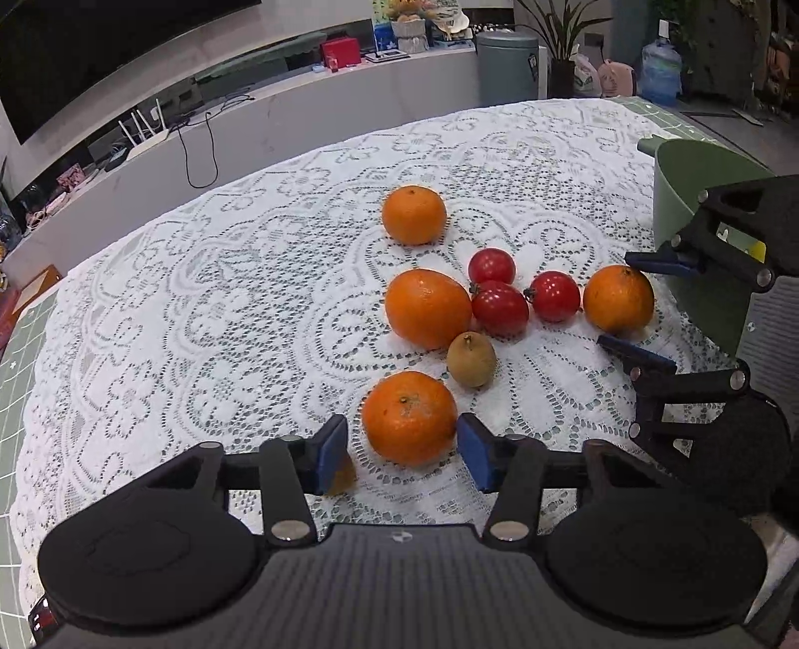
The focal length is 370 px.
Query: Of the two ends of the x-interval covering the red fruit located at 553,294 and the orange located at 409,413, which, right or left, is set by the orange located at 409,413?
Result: left
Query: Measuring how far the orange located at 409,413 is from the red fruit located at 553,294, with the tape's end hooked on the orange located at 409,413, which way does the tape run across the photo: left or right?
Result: right
